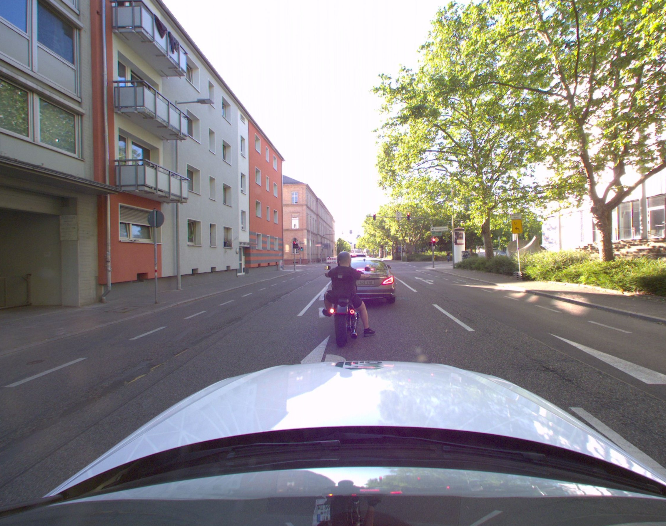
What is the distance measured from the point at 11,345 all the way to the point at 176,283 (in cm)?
831

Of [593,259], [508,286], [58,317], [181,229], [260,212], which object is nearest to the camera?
[58,317]

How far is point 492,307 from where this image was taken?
7738 millimetres

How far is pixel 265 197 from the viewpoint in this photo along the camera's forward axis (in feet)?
87.6

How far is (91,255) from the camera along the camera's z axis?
9.92m

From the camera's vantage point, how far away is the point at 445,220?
4874 centimetres

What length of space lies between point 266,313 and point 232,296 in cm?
446

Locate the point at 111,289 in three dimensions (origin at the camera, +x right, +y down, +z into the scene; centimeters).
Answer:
(-750, 86, 1041)

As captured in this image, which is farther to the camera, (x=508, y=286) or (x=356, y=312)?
(x=508, y=286)

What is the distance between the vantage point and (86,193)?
9.57 m

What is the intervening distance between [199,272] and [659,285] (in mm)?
18515

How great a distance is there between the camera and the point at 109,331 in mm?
6904

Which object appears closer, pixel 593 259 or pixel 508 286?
pixel 593 259

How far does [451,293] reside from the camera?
1054 centimetres

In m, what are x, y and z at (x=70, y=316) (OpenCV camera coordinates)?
(-6.99, 1.40, 8.30)

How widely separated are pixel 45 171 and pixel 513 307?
12.7 meters

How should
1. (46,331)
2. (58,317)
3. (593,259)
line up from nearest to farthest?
(46,331)
(58,317)
(593,259)

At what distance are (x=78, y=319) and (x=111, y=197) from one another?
4.53m

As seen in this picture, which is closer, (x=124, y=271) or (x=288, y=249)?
(x=124, y=271)

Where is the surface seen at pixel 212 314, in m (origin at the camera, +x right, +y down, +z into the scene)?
(-3.25, 1.38, 8.14)

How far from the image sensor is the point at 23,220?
9.84 m

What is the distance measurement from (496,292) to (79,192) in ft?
48.0

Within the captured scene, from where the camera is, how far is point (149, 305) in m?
10.0
